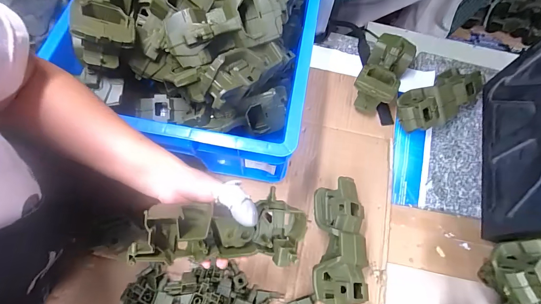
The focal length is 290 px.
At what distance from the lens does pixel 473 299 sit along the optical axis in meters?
0.468

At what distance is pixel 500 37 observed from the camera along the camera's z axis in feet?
4.289

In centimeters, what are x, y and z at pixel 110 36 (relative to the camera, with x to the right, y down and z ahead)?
(-21.3, -15.4, 39.1)

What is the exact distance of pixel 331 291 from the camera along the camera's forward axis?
412 mm

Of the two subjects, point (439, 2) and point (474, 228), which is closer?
point (474, 228)

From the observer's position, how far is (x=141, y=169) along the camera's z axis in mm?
321

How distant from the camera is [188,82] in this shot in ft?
1.442

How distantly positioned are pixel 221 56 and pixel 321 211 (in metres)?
0.275

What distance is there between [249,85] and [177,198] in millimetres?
179

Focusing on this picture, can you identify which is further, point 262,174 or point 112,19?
point 262,174

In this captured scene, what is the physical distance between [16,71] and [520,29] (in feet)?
5.593

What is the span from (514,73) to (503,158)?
0.167 metres

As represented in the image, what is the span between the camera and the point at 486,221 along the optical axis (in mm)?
510

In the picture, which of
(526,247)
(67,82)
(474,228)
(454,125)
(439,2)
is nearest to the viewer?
(67,82)

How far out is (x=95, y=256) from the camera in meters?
0.467

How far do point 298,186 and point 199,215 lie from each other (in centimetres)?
24.3

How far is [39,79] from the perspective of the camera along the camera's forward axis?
0.303 m

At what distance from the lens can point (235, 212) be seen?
302 mm

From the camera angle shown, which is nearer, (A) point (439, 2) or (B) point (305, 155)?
(B) point (305, 155)

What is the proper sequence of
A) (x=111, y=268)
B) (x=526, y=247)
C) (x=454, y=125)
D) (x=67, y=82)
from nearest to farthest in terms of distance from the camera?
(x=67, y=82), (x=526, y=247), (x=111, y=268), (x=454, y=125)

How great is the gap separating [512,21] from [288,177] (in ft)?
4.531

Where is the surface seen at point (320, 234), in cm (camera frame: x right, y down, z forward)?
(8.4, 13.9, 49.2)

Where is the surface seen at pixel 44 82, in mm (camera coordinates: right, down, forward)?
(-236, -73, 305)
